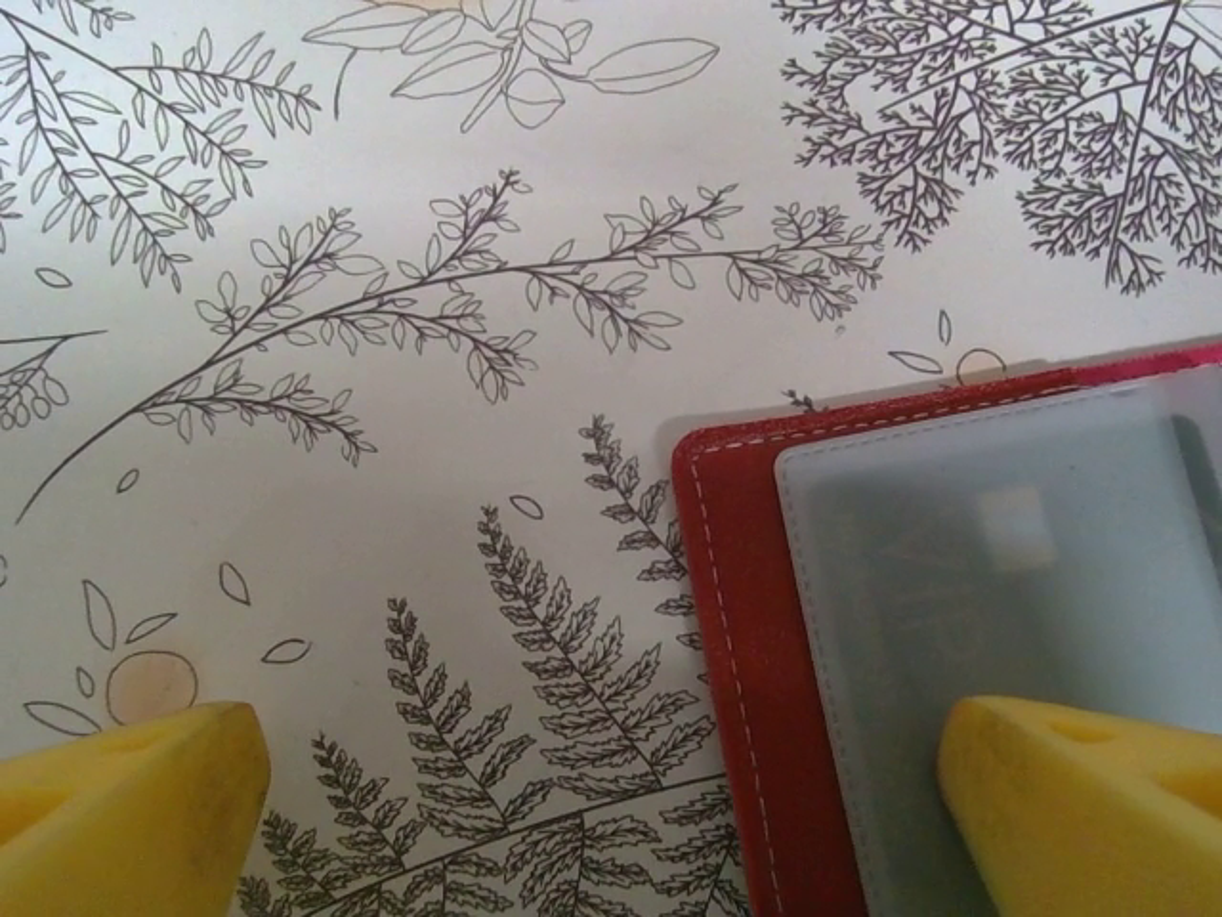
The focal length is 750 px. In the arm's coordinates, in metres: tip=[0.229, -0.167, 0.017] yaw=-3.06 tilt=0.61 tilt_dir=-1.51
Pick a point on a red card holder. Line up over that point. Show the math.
Red card holder: pixel (799, 860)
Going straight down, the gripper lands at: (630, 720)
Offset right in the image ≈ 0.022 m
Offset up in the image ≈ -0.019 m
Image right, in the arm's axes = (cos(yaw), sin(yaw)) = (cos(-3.06), sin(-3.06)) = (-0.997, -0.082)
Image up, in the arm's axes = (-sin(yaw), cos(yaw)) = (0.082, -0.997)
Move = offset right × image right + offset up × image up = 0.022 × (-0.997, -0.082) + (-0.019) × (0.082, -0.997) = (-0.023, 0.017) m
Target = tip + move = (0.229, -0.167) + (-0.023, 0.017) = (0.206, -0.150) m
Distance to move = √((-0.023)² + 0.017²) = 0.029 m
Lined up before moving (within 0.02 m)? 0.029 ≥ 0.02, so no
